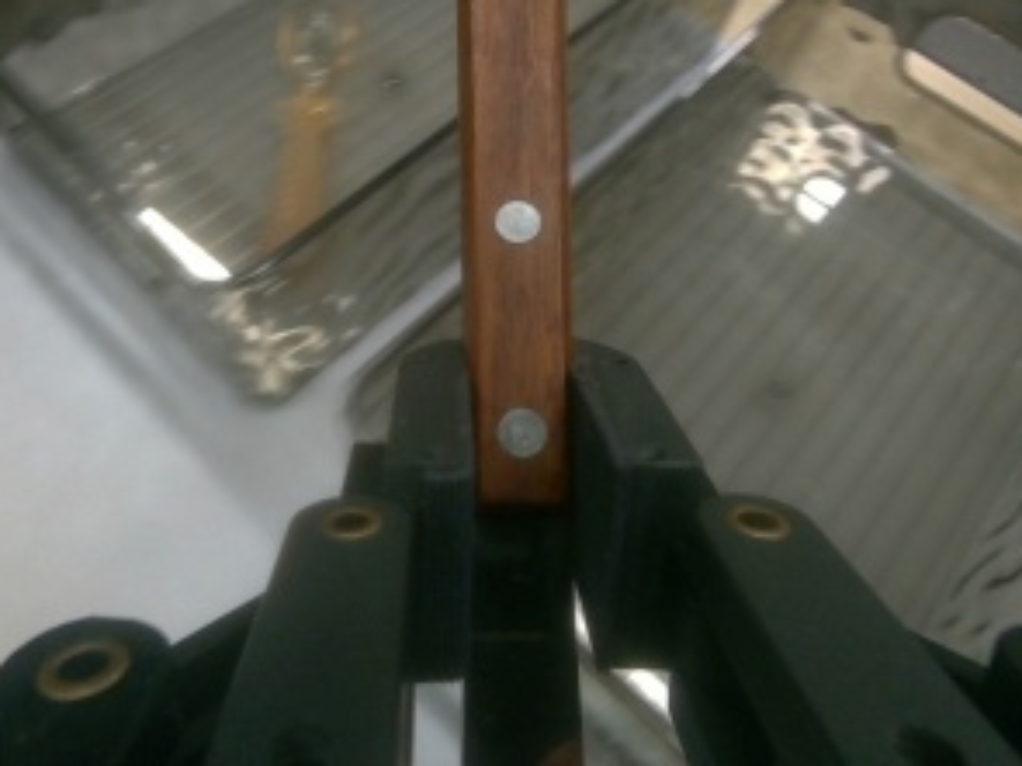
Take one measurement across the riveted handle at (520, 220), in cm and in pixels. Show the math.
Actual span ≈ 1.3 cm
Edges: (462, 222), (566, 220)
Span in pixels = √((566 - 462)² + (222 - 220)²) = 104 px
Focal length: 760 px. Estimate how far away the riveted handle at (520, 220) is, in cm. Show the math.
Distance from the camera = focal length · actual span / span in pixels = 760 · 1.3 / 104 = 9.5 cm
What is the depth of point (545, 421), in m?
0.092
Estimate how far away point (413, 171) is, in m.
0.194
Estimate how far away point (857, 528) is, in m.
0.232
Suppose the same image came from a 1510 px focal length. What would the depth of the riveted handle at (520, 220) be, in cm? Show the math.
Distance from the camera = focal length · actual span / span in pixels = 1510 · 1.3 / 104 = 18.9 cm
